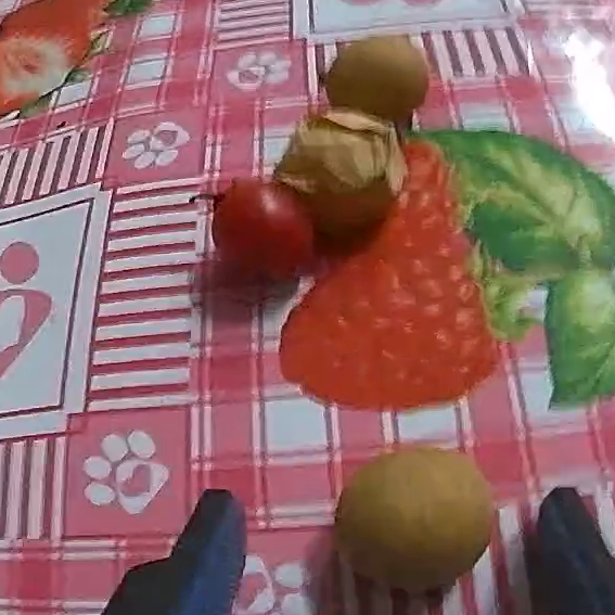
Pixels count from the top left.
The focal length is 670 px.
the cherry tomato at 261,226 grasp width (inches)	0.9
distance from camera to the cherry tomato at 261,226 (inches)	5.5
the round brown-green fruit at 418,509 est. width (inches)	1.1
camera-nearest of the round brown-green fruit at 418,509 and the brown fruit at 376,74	round brown-green fruit
